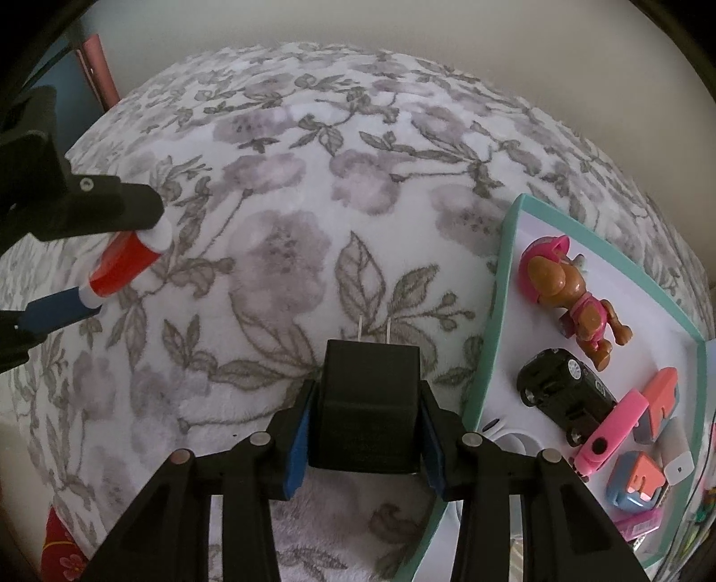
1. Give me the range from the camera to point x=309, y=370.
0.126 m
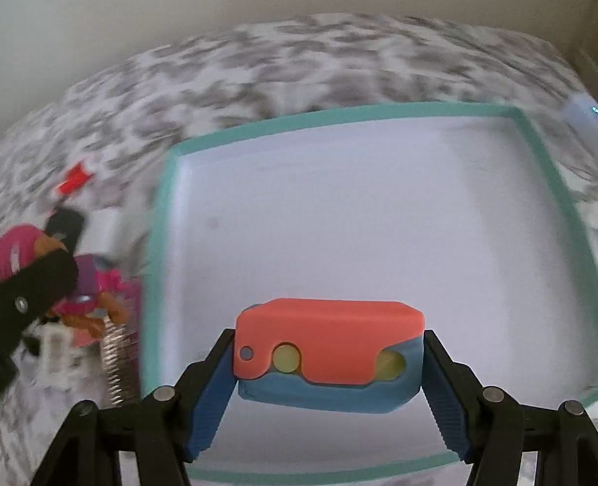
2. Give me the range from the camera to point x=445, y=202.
0.190 m
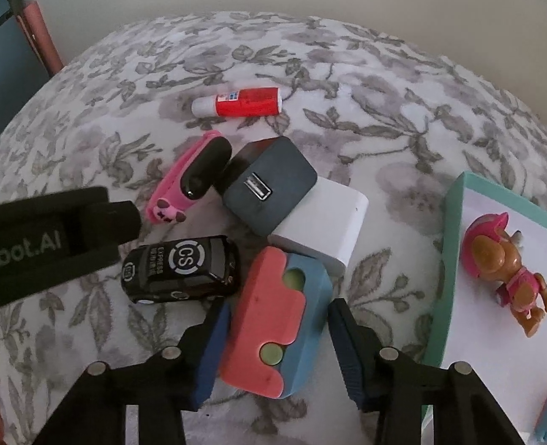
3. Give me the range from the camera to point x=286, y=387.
0.096 m
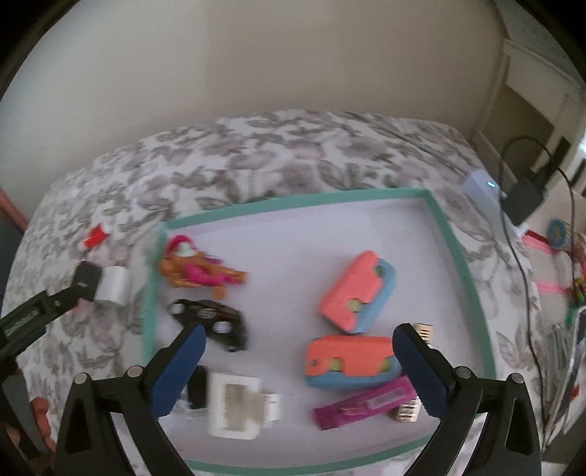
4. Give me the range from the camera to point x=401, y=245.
0.207 m
